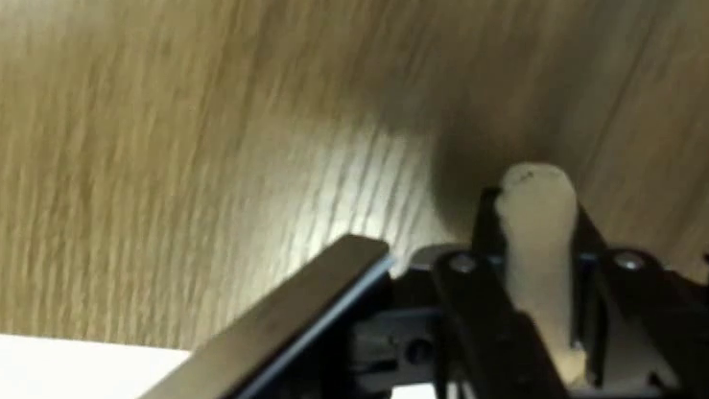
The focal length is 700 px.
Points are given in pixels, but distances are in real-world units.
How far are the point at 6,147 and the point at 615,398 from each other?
0.136 m

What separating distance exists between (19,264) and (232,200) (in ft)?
0.182

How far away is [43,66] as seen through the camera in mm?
150

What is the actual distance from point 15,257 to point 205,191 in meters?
0.051

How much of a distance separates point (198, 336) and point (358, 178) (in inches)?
2.63

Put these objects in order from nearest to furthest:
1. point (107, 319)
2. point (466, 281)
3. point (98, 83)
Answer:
point (466, 281), point (98, 83), point (107, 319)

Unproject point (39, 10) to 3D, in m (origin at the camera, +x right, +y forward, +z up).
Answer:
(-0.062, 0.143, 0.038)

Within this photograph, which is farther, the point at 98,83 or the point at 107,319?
the point at 107,319

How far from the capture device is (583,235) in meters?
0.143

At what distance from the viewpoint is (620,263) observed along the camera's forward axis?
0.419ft

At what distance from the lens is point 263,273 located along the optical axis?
0.604 ft

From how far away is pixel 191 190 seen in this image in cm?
16.8

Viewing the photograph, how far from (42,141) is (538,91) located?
11.0 cm

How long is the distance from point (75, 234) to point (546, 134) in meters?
0.114

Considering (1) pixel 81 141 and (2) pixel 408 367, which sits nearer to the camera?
(2) pixel 408 367

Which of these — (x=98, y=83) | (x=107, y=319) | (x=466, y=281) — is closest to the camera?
(x=466, y=281)

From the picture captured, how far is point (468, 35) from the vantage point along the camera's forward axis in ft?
0.484

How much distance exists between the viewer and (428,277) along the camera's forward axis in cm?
12.4

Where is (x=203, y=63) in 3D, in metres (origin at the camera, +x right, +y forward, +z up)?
(-0.031, 0.150, 0.029)

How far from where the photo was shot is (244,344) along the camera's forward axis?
10.7cm

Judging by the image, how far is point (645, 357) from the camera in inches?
4.15

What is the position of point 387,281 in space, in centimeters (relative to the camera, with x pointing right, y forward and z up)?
(0.6, 12.6, -1.4)
